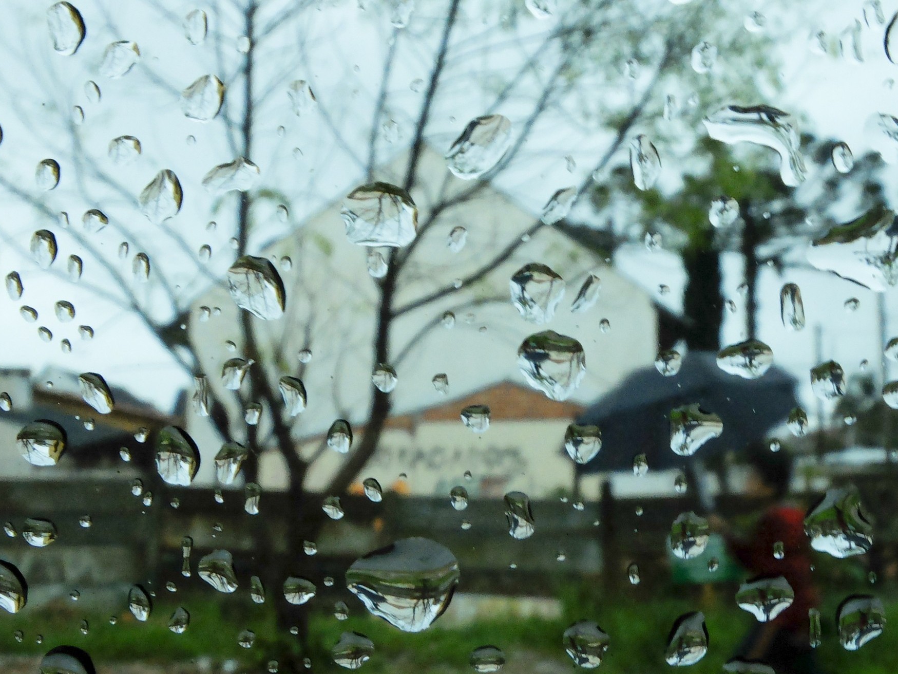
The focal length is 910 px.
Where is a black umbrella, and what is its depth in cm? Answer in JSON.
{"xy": [686, 388], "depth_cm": 421.1}
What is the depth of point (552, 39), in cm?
441.7
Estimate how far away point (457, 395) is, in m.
4.23
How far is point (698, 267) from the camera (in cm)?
421.4
